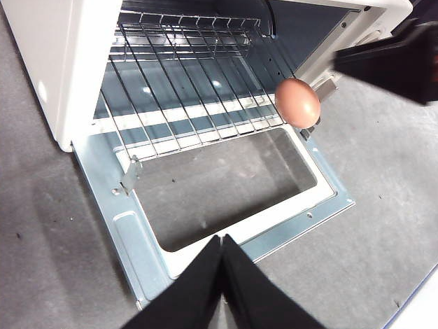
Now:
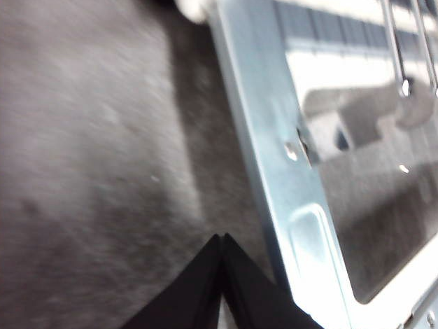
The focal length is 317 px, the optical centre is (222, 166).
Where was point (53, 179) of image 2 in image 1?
[25, 225]
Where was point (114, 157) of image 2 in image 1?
[51, 213]
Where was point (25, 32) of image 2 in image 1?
[9, 174]
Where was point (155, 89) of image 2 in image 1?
[68, 181]
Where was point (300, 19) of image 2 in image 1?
[132, 131]
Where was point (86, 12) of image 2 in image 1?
[33, 159]
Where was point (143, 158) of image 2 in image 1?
[64, 211]
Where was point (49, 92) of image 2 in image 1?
[20, 194]
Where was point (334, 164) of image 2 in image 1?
[189, 191]
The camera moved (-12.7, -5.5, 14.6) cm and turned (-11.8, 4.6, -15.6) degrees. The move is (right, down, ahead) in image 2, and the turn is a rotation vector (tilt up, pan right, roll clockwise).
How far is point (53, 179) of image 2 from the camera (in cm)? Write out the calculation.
Same point in image 1: (25, 225)
Lens distortion: small
Without the rotation = (25, 225) rotated by (11.8, -4.6, 15.6) degrees = (-12, 100)
Disparity in y = 100 - 179 = -79 px
Pixels from centre = 100 - 166 = -66 px
Depth = (focal length · move down - pixels from centre · move ahead) / disparity = (317 · (-5.5) - (-66) · 14.6) / (-79) = (-1743.5 - (-963.6)) / (-79) = -779.9 / (-79) = 9.9 cm
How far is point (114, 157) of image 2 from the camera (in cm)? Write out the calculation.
Same point in image 1: (51, 213)
Lens distortion: small
Without the rotation = (51, 213) rotated by (11.8, -4.6, 15.6) degrees = (18, 95)
Disparity in x = 18 - 114 = -96 px
Pixels from centre = 18 - 222 = -204 px
Depth = (focal length · move right - pixels from centre · move ahead) / disparity = (317 · (-12.7) - (-204) · 14.6) / (-96) = (-4025.9 - (-2978.4)) / (-96) = -1047.5 / (-96) = 10.9 cm
